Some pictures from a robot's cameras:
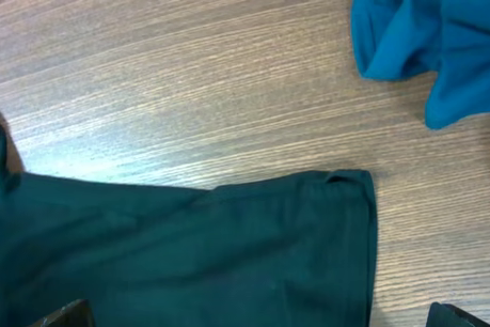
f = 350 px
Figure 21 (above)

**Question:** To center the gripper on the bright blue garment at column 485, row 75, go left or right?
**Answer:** right

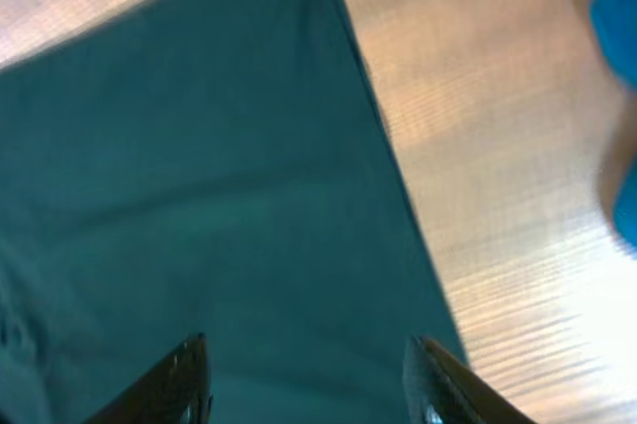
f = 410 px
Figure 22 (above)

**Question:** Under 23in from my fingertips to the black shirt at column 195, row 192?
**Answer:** yes

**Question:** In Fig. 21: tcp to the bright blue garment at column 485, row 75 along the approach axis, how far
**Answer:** 6.6in

